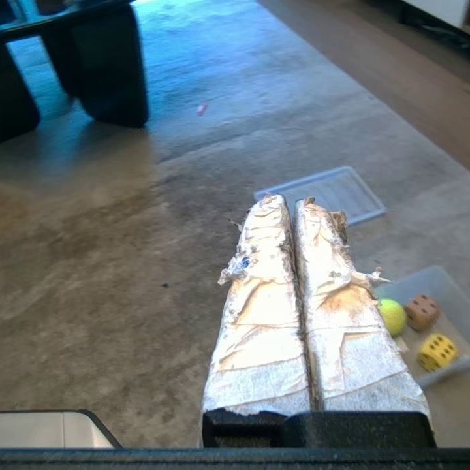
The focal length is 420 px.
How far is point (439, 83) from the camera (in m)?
1.389
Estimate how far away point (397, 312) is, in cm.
75.8
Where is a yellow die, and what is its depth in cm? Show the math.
Location: (439, 353)
Edges: (423, 366), (450, 339)
Size in the image = √((450 − 423)² + (366 − 339)²) = 38 px
Actual size ≈ 6.5 cm
Distance = focal length × actual size / size in the image = 420 × 6.5 / 38 = 71.8 cm
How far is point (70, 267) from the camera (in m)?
0.951
